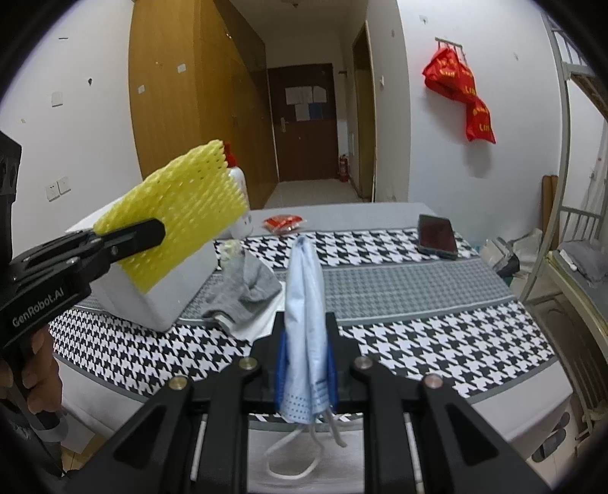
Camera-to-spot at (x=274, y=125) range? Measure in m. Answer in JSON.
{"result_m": 3.393}
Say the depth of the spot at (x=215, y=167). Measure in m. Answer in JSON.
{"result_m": 0.155}
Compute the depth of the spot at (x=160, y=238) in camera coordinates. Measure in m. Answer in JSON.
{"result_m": 0.131}
